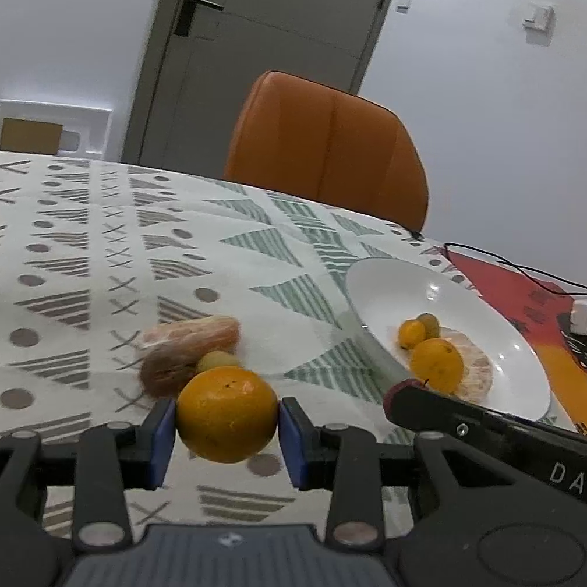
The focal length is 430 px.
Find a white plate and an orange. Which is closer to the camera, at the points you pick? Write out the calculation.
White plate: at (386, 292), depth: about 36.9 cm
Orange: at (225, 410), depth: about 13.7 cm
Comparison: 13.7 < 36.9
Answer: orange
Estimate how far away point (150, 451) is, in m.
0.101
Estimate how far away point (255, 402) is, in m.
0.140
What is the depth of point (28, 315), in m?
0.243
